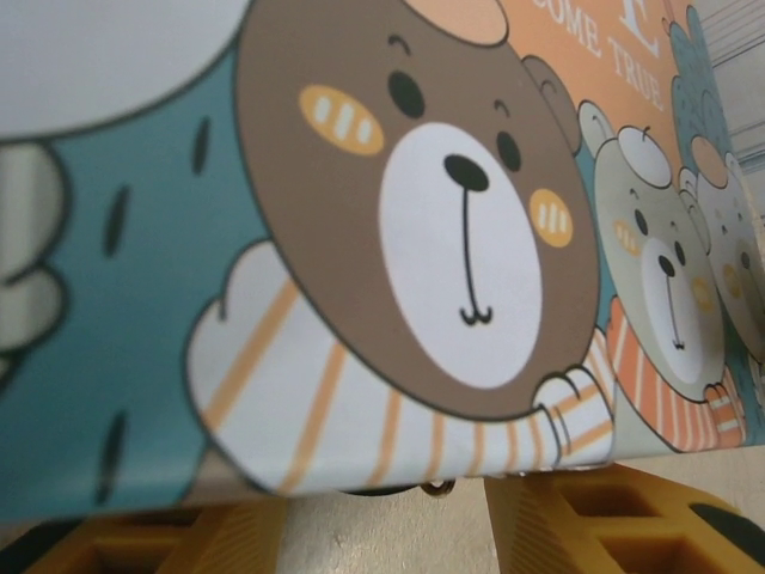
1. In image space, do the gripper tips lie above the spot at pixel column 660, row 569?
yes
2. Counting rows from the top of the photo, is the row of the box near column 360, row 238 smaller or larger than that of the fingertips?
smaller
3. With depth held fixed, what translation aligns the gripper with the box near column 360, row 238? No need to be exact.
left: 0 cm, up: 5 cm
